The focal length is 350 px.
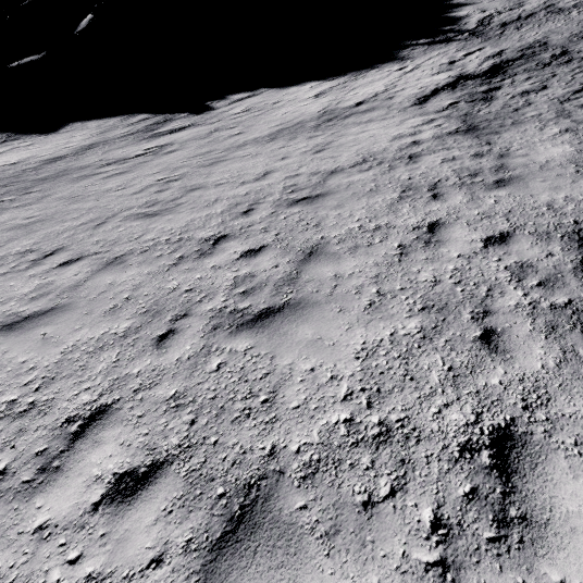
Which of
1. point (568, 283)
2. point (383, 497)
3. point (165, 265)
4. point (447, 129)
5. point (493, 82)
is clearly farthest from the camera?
point (493, 82)

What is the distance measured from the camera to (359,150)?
419 inches

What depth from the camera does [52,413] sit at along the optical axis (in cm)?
410

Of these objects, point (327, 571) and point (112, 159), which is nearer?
point (327, 571)

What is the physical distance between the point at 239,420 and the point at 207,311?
205 centimetres

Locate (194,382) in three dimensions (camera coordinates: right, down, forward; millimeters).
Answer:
(-1147, 1067, 4143)

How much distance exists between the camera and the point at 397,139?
10.9 metres

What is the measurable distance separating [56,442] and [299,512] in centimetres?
275

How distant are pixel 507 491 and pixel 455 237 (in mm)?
4070

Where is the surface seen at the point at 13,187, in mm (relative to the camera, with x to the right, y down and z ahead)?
(-11514, -4325, 14411)

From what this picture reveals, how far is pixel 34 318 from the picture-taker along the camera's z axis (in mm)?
5865

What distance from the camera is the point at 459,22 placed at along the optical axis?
76.2 ft

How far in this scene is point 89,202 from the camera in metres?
10.9

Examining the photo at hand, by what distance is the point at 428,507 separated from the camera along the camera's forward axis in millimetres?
2710

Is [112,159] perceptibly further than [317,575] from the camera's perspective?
Yes

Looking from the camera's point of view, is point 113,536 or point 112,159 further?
point 112,159

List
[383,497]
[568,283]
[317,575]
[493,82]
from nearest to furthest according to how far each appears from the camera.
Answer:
1. [317,575]
2. [383,497]
3. [568,283]
4. [493,82]

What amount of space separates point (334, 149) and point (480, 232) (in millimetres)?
6732

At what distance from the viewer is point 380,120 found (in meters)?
13.2

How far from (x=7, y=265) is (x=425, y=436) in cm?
917

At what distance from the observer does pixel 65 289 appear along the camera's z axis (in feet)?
21.3

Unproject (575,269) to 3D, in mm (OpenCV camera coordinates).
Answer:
(3839, -306, 4664)

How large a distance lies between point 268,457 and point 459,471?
5.37 ft
